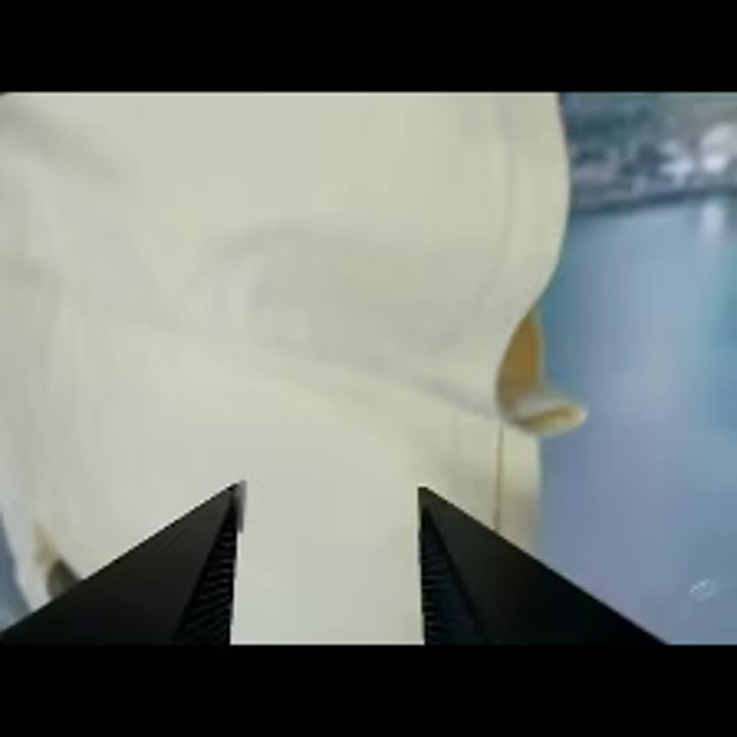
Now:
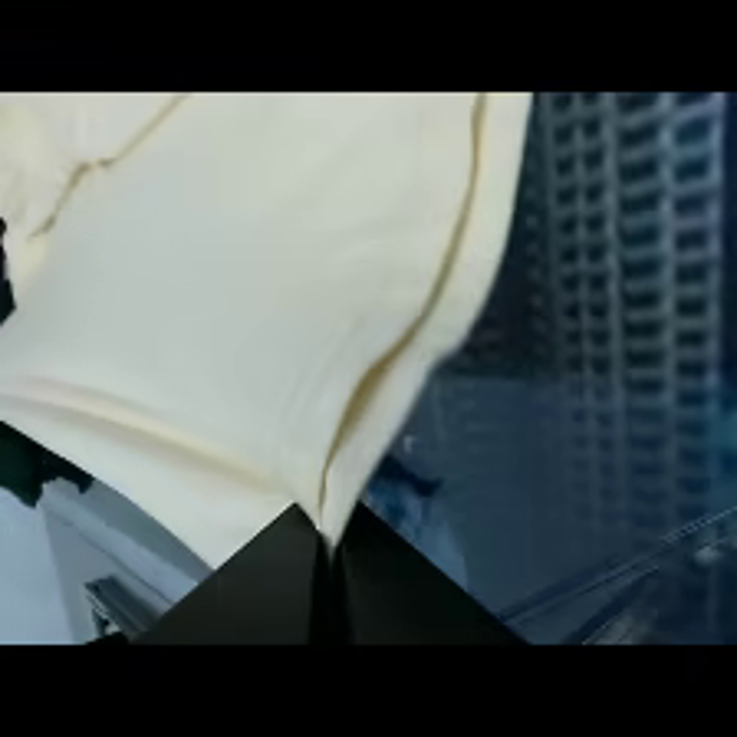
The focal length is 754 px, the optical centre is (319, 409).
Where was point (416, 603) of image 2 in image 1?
on the gripper
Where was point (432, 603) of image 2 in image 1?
on the gripper
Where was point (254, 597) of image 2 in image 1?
on the gripper
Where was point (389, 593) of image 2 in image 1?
on the gripper
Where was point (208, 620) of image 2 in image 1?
on the gripper
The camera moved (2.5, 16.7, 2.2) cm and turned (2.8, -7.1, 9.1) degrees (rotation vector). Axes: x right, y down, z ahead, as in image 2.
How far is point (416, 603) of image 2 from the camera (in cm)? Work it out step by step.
Same point in image 1: it moves with the camera, so can't triangulate
Estimated depth ≈ 13.8 cm
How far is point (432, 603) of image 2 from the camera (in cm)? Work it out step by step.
Same point in image 1: it moves with the camera, so can't triangulate
Estimated depth ≈ 13.8 cm
